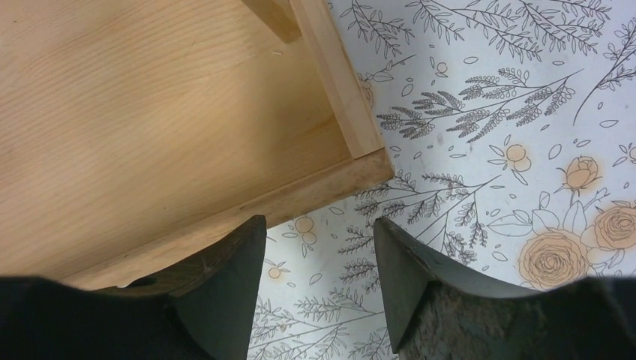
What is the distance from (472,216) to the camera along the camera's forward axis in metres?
0.202

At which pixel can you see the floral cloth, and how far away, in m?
(319, 232), 0.220 m

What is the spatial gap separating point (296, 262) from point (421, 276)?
15.5 cm

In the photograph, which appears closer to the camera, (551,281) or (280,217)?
(280,217)

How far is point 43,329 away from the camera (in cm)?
3.6

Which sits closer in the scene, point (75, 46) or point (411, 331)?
point (411, 331)

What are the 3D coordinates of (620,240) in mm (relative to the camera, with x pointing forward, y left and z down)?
(191, -178, 34)

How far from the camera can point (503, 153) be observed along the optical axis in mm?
194

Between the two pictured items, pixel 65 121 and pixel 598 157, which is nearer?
pixel 598 157

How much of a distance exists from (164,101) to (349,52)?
0.127 metres

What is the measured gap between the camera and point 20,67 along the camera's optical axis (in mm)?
231

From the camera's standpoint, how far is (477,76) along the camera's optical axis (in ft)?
0.624

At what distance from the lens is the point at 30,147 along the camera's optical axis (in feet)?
0.787

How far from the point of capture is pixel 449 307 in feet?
0.204

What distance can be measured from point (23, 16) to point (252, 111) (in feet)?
0.583

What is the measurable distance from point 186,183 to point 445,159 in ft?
0.567

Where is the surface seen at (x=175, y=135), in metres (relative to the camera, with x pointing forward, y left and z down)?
(0.220, 0.099, -0.033)

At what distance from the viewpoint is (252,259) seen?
12.1 centimetres
